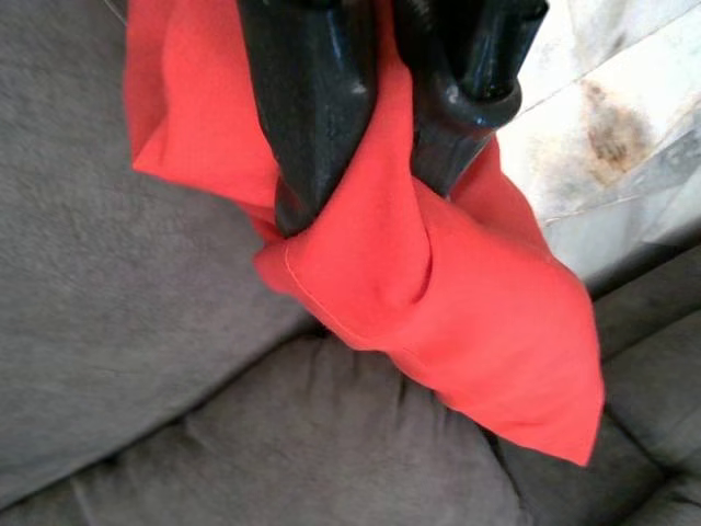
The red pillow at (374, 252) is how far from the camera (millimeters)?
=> Around 70 mm
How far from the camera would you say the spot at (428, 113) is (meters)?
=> Around 0.061 m
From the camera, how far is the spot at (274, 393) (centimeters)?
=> Around 27.2 cm
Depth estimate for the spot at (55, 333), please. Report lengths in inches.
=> Around 8.9 in
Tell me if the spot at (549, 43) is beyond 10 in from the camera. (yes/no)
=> Yes
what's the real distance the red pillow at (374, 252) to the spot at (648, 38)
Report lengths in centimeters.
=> Around 87.9 cm
